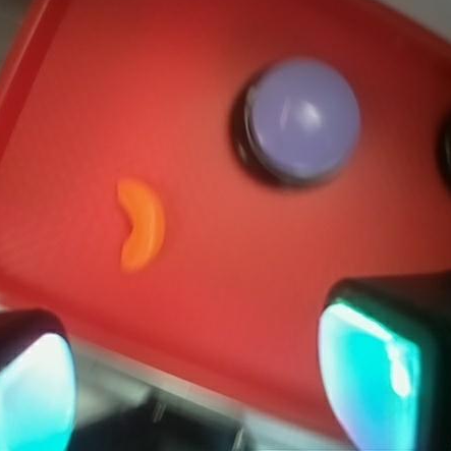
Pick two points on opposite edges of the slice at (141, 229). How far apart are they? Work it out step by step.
Real size ≈ 5.9 cm
Endpoints: (139, 180), (143, 267)
Apparent size = √((143 − 139)² + (267 − 180)²) = 87 px
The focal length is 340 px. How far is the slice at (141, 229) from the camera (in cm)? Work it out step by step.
Distance = focal length × real size ÷ apparent size = 340 × 5.9 ÷ 87 = 23.1 cm
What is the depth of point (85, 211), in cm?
22.6
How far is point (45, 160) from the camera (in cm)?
22.3
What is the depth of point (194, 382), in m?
0.23
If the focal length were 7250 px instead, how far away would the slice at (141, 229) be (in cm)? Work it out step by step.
Distance = focal length × real size ÷ apparent size = 7250 × 5.9 ÷ 87 = 491.7 cm
